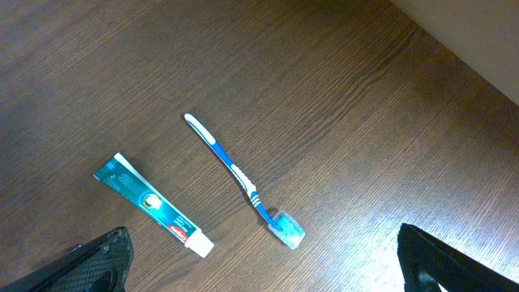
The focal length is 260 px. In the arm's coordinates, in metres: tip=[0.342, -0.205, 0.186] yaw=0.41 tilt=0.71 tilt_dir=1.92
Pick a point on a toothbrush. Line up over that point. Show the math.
Toothbrush: pixel (284, 225)
Where the gripper would land: (247, 227)
Error right in the picture ≈ 0.038 m
Error up in the picture ≈ 0.002 m
Picture right, in the arm's axes = (cos(yaw), sin(yaw)) = (cos(0.41), sin(0.41)) = (0.917, 0.399)
Picture up, in the arm's axes = (-sin(yaw), cos(yaw)) = (-0.399, 0.917)
Move = error right · picture right + error up · picture up = 0.038 · (0.917, 0.399) + 0.002 · (-0.399, 0.917) = (0.034, 0.017) m
Target = tip + move = (0.342, -0.205) + (0.034, 0.017) = (0.376, -0.188) m
Length of the move = √(0.034² + 0.017²) = 0.038 m
Lined up before moving (within 0.02 m)? 0.038 ≥ 0.02, so no
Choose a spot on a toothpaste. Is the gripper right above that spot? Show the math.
Toothpaste: pixel (117, 173)
Where the gripper would land: (247, 227)
Error right in the picture ≈ -0.138 m
Error up in the picture ≈ 0.052 m
Picture right, in the arm's axes = (cos(yaw), sin(yaw)) = (cos(0.41), sin(0.41)) = (0.917, 0.399)
Picture up, in the arm's axes = (-sin(yaw), cos(yaw)) = (-0.399, 0.917)
Move = error right · picture right + error up · picture up = -0.138 · (0.917, 0.399) + 0.052 · (-0.399, 0.917) = (-0.147, -0.007) m
Target = tip + move = (0.342, -0.205) + (-0.147, -0.007) = (0.195, -0.212) m
Length of the move = √((-0.147)² + (-0.007)²) = 0.147 m
Lined up (within 0.02 m)? 0.147 ≥ 0.02, so no
